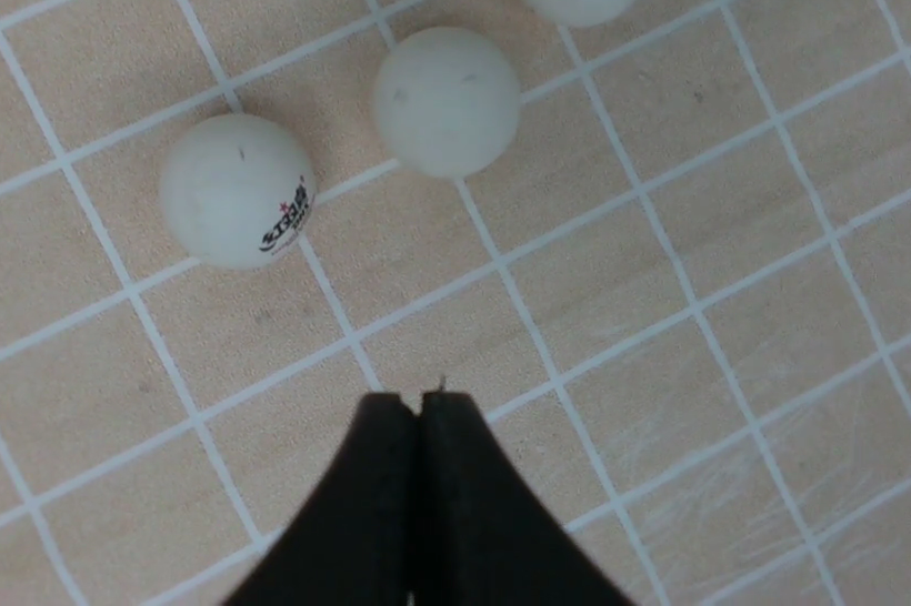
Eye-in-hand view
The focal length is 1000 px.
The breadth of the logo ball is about four centimetres.
